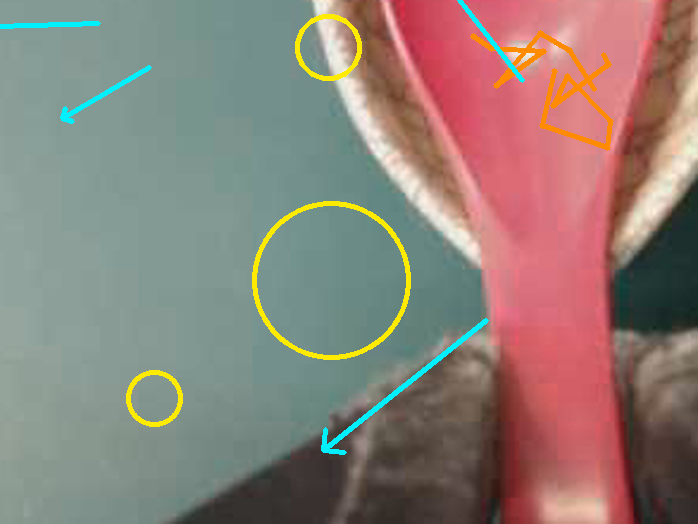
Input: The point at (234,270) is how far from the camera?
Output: Maybe 0.223 meters.
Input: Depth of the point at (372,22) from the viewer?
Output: I'd estimate 0.215 meters.
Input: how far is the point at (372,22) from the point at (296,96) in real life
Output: approx 0.024 meters
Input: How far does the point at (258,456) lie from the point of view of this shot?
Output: 0.210 meters.
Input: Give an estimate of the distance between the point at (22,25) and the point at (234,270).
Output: I'd say 0.057 meters.
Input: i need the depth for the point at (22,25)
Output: 0.248 meters from the camera.
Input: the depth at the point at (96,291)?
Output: 0.225 meters or so.
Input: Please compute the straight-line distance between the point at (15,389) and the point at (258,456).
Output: It comes to 0.037 meters.
